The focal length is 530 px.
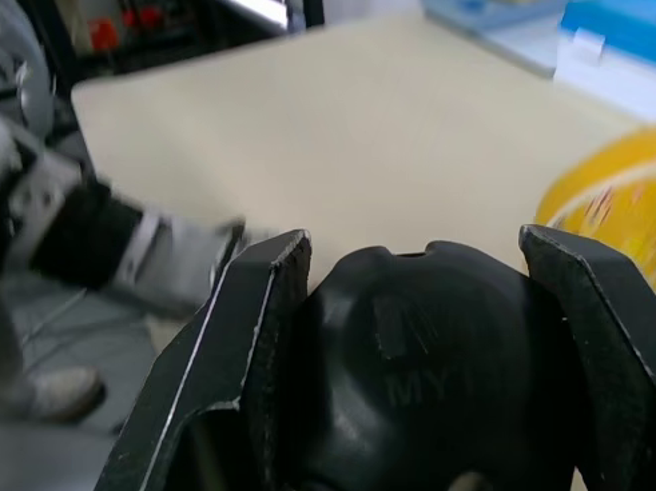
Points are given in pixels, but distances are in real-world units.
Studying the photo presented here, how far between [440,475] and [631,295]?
0.110ft

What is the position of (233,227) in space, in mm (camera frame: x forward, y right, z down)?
(325, -58, -12)

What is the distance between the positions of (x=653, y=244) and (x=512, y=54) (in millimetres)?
555

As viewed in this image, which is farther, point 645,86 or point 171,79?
point 171,79

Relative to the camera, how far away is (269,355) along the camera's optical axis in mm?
71

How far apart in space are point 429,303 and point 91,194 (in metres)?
0.267

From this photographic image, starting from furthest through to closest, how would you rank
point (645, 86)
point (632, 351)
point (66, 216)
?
point (645, 86)
point (66, 216)
point (632, 351)

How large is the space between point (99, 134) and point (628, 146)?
1.917 ft

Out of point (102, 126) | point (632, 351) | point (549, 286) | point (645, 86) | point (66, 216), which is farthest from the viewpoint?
point (102, 126)

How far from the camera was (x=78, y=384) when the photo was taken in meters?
1.172

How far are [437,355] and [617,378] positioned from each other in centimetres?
2.2

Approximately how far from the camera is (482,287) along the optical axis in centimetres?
7.9

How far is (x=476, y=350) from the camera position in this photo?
7.2 cm

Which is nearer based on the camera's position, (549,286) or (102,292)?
(549,286)

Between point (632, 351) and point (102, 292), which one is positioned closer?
point (632, 351)

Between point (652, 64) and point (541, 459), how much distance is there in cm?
58.1

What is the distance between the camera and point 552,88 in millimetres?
626

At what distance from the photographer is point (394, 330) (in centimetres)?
7.4

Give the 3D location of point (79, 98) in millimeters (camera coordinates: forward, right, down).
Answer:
(731, -343, -204)

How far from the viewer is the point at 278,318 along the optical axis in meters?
0.076

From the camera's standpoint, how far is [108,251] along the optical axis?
0.974 feet

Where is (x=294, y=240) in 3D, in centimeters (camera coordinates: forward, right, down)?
(9.2, -0.6, -0.1)

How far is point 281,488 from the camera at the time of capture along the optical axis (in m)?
0.070
